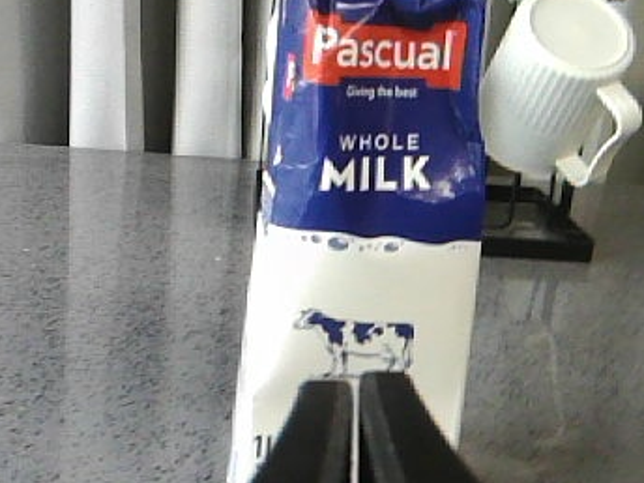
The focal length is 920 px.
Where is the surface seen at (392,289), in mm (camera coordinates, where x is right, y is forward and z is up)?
(22, 280, -15)

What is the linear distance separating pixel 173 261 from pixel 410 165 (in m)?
0.29

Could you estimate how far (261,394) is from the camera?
11.70 inches

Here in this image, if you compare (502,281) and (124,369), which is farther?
(502,281)

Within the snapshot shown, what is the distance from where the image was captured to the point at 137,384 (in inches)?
15.86

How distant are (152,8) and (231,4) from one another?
0.223 feet

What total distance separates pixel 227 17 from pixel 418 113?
48.8 cm

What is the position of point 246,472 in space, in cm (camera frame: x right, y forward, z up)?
(-2.5, 31.4, -7.7)

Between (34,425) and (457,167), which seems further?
(34,425)

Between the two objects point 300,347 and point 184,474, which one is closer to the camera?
point 300,347

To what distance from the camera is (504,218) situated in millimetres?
661

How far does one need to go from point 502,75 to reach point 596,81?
0.200 ft

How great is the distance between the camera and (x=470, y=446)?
378 mm

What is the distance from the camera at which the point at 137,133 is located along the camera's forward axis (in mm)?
765

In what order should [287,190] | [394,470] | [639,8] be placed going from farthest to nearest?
1. [639,8]
2. [287,190]
3. [394,470]

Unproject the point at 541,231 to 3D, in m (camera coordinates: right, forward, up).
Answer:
(0.155, 0.638, 0.007)

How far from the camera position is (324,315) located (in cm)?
28.3

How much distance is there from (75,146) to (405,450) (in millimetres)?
703

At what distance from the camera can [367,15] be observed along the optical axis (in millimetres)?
259

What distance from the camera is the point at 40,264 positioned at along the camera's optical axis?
0.52 m

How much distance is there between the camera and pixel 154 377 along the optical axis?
1.343ft

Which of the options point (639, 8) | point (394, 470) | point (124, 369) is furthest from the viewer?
point (639, 8)
